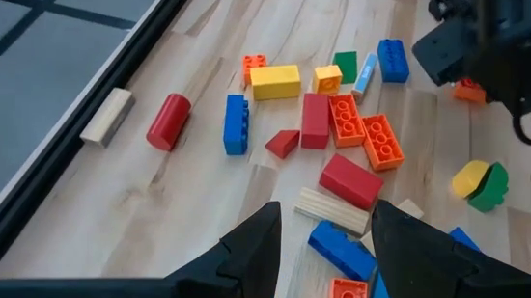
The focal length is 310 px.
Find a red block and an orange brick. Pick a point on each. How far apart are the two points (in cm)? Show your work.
Red block: at (346, 178), depth: about 33.0 cm
Orange brick: at (346, 121), depth: about 37.4 cm
Offset in the image plane: about 6.7 cm
Depth offset = 37.4 - 33.0 = 4.4 cm
Straight-line distance = sqrt(offset in the image plane^2 + depth offset^2) = sqrt(6.7^2 + 4.4^2) = 8.0 cm
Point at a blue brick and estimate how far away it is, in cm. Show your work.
Location: (342, 251)
Edges: (316, 229), (370, 275)
Apparent span = sqrt((370 - 316)^2 + (275 - 229)^2) = 71 px
Real span: about 6.4 cm
Depth = focal length * real span / apparent span = 310 * 6.4 / 71 = 27.9 cm
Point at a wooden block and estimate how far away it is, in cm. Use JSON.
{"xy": [98, 131], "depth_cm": 35.2}
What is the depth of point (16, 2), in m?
1.747
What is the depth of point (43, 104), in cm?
142.8
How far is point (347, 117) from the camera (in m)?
0.382
